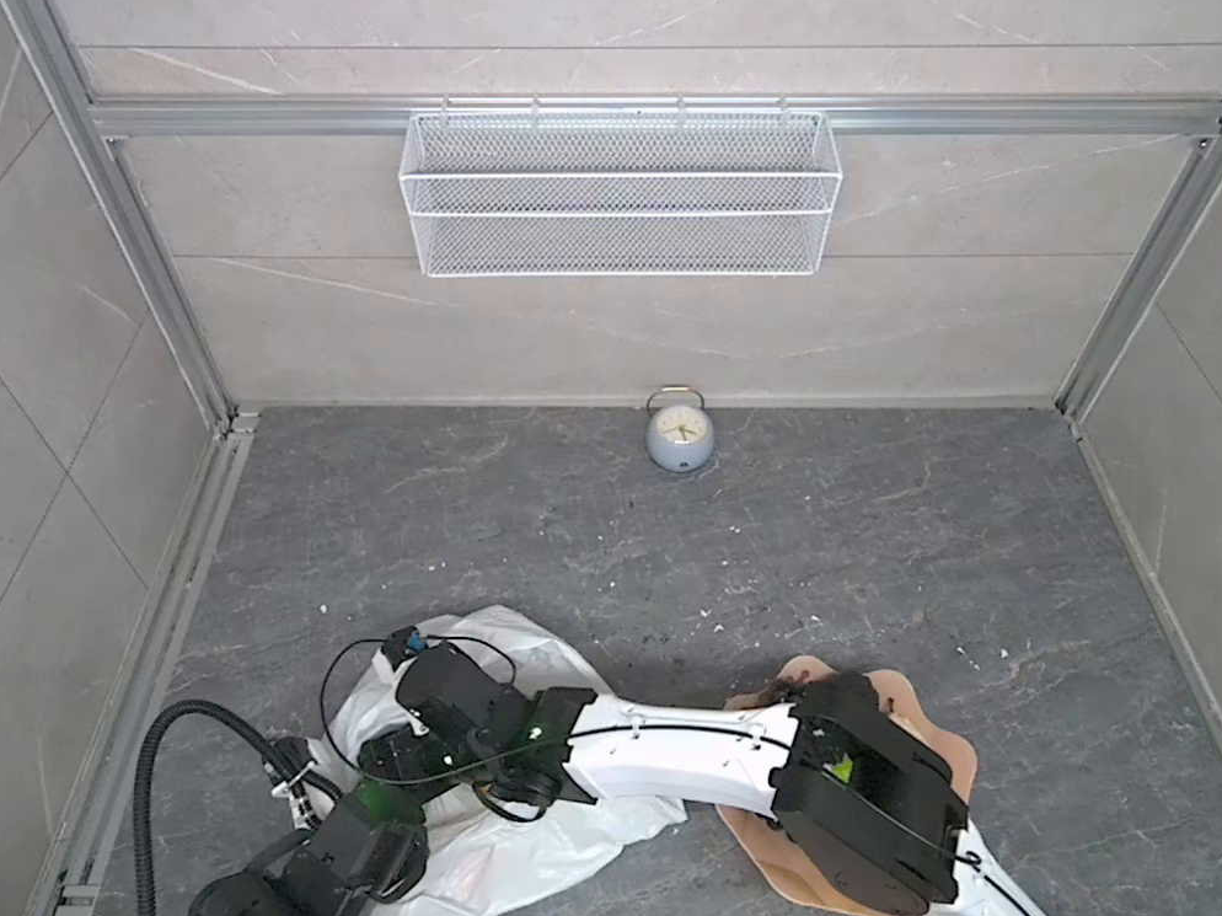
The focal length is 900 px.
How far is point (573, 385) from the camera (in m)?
1.242
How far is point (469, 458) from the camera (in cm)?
117.1
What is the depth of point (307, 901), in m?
0.600
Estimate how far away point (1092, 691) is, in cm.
96.5
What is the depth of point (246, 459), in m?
1.180
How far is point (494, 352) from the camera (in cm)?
120.4
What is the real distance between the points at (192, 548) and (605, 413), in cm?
55.5
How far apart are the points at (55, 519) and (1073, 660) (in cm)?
108.8
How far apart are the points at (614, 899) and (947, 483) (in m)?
0.659
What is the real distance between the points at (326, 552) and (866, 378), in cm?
74.3
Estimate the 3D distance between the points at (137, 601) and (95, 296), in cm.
36.2
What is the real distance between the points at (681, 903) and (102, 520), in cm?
73.8
